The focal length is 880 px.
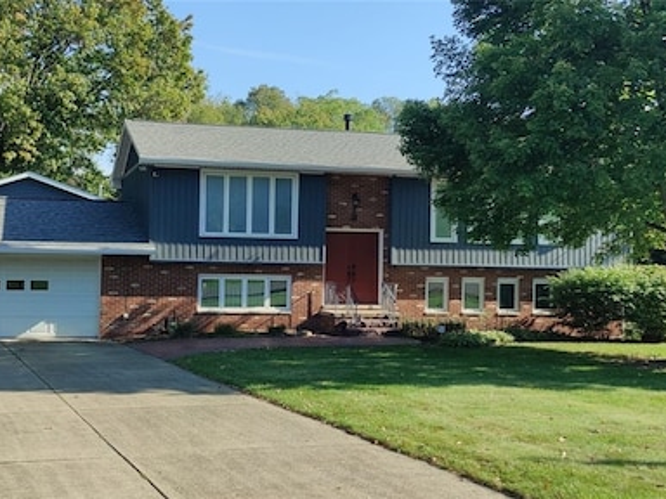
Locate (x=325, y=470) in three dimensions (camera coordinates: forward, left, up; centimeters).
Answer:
(745, 7, -186)

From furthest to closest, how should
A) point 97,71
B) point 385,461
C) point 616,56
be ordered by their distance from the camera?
point 97,71, point 616,56, point 385,461

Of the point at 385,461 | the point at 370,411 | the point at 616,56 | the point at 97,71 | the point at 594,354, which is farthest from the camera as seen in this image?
the point at 97,71

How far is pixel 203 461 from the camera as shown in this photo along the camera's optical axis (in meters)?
7.64

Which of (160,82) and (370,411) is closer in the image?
(370,411)

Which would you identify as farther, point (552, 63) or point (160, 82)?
point (160, 82)

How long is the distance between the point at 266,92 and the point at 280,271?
2033 inches

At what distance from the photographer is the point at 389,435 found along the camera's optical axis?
881 centimetres

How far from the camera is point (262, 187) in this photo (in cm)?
2285

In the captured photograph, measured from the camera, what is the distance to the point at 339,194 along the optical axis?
23.8 meters

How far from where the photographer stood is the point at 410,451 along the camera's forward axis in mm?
8161

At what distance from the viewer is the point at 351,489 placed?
22.4ft

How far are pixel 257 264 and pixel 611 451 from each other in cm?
1526

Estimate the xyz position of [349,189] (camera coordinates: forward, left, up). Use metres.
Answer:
(23.85, -0.43, 1.61)

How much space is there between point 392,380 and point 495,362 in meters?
3.80

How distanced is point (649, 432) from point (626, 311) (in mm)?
14902

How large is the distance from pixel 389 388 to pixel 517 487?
5512 mm

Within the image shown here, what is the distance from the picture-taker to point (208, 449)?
8160 millimetres

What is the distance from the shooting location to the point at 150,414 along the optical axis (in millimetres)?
10073

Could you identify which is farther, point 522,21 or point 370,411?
point 522,21

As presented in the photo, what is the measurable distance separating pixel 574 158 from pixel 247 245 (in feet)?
32.6

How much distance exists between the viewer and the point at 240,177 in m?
22.6

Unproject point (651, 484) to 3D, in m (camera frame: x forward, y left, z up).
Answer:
(7.09, -2.46, -1.83)
